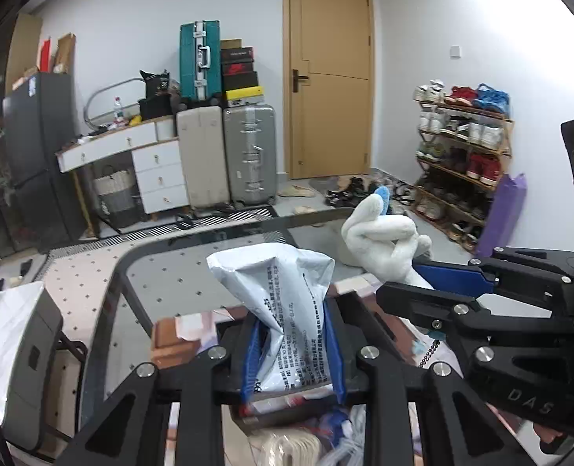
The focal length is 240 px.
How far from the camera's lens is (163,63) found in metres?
1.369

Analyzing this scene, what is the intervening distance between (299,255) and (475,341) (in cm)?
8.5

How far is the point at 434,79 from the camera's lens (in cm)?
134.7

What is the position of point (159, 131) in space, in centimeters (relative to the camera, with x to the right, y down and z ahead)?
(-83.2, -66.8, 132.4)

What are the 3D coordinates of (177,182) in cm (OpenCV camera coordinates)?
(-75.3, -35.4, 151.2)

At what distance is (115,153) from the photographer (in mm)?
1249

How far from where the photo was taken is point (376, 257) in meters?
0.119

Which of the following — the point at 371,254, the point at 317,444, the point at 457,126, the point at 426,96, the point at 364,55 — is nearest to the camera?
the point at 371,254

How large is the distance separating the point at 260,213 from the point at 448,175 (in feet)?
4.517

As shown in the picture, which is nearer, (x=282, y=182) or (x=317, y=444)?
(x=317, y=444)

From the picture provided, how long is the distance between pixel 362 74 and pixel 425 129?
106.0cm

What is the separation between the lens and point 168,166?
4.725ft

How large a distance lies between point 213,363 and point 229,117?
1.581 metres

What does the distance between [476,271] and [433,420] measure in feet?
0.288

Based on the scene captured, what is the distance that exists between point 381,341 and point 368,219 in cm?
17.6

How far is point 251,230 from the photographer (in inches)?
24.82

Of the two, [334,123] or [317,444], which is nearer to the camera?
[317,444]

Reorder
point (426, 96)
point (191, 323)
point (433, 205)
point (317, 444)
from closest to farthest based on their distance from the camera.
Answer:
point (317, 444), point (191, 323), point (426, 96), point (433, 205)

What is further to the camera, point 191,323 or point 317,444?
point 191,323

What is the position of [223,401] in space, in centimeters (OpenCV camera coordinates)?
(-2.1, 5.4, 6.2)

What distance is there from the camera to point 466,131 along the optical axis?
1019mm

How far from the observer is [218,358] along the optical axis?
71mm

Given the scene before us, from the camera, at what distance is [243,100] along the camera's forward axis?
57.49 inches
